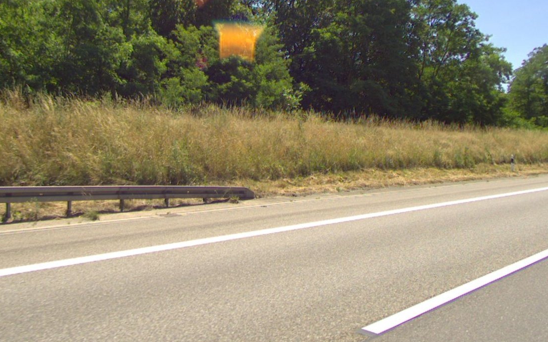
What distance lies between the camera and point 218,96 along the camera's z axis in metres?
30.0

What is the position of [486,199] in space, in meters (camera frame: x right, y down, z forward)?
(5.99, 0.77, 15.36)

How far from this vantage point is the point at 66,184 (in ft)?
38.8

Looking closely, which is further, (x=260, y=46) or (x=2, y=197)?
(x=260, y=46)

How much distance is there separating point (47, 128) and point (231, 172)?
239 inches

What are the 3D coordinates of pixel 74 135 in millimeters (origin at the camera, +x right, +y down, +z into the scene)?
(-5401, -911, 12769)

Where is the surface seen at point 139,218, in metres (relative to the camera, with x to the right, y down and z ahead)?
(-2.83, 0.97, 10.21)

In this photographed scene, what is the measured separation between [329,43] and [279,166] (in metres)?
28.2

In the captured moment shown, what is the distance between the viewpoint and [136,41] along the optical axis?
922 inches

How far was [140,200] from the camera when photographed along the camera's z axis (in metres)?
12.0

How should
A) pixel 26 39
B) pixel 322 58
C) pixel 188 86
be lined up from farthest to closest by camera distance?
pixel 322 58
pixel 188 86
pixel 26 39

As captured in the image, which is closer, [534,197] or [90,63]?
[534,197]

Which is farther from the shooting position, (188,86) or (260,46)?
(260,46)

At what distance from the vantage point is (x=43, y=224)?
9.07 metres

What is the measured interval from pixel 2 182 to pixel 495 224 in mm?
10579

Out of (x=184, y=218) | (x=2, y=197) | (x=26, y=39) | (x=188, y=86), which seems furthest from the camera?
(x=188, y=86)

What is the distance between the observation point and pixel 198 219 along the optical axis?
10.2m

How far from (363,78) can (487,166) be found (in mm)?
17682

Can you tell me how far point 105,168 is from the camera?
12783mm

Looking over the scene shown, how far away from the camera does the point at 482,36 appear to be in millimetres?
72277

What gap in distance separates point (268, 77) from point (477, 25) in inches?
1407

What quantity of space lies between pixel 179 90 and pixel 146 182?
50.8ft

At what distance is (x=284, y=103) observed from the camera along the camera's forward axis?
3577 centimetres
